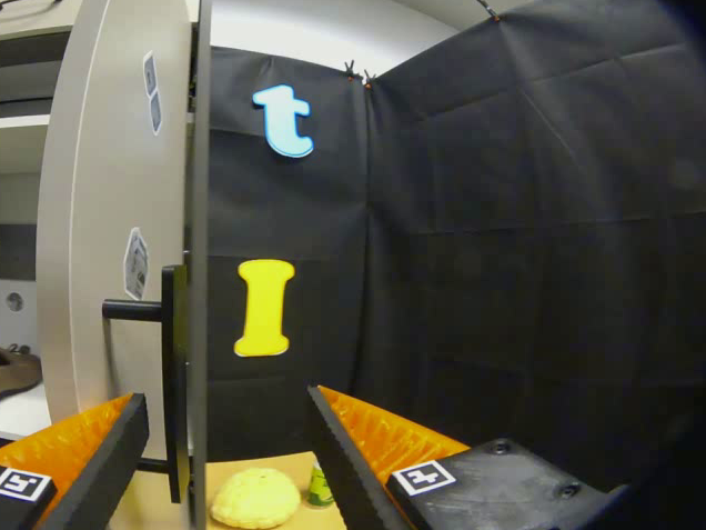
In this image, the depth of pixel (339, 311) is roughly 46.6 inches.
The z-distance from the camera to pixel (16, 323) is 16.6 inches.
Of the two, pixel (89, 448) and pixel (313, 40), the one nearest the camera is pixel (89, 448).
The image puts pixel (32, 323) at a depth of 17.3 inches.
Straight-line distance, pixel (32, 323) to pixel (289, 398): 34.4 inches.
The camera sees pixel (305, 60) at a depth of 45.7 inches.
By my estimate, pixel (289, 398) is 44.6 inches from the camera.
